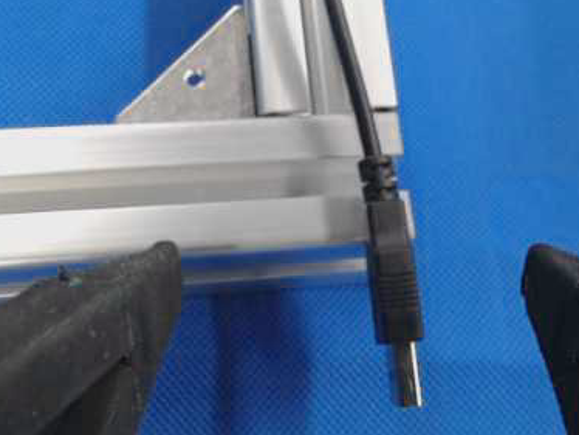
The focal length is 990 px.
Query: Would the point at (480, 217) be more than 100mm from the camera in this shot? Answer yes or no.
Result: Yes.
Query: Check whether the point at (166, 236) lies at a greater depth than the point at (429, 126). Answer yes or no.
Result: No.
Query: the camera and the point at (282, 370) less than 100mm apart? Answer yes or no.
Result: No.
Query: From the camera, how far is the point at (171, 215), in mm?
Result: Roughly 197mm.
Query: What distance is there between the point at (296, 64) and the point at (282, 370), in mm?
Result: roughly 66mm
